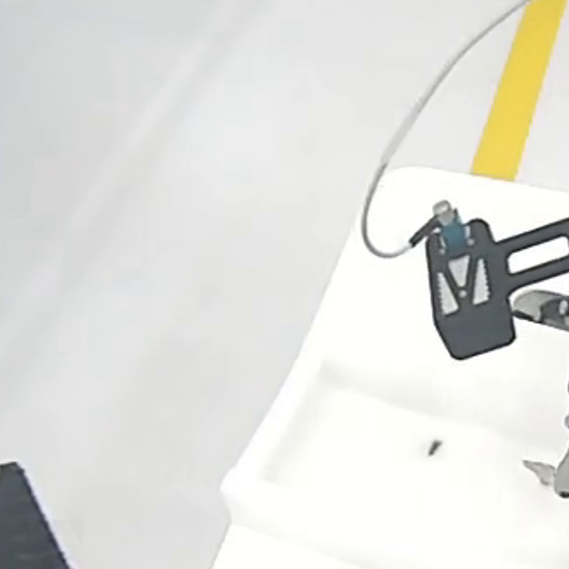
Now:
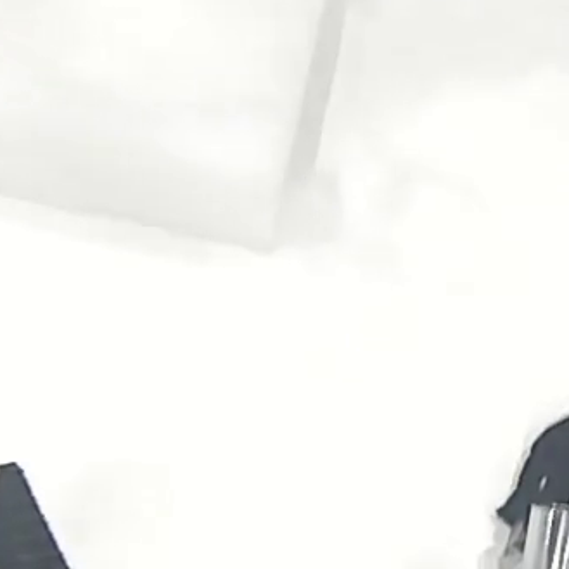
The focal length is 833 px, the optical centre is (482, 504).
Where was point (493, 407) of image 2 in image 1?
out of view
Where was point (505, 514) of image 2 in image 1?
out of view
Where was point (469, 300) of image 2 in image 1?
out of view
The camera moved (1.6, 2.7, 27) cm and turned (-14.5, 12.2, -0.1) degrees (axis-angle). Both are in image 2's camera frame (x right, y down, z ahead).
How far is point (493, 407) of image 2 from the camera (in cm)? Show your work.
In image 1: out of view, so can't triangulate
Depth ≈ 32.7 cm
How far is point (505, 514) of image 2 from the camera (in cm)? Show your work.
In image 1: out of view, so can't triangulate
Depth ≈ 30.8 cm
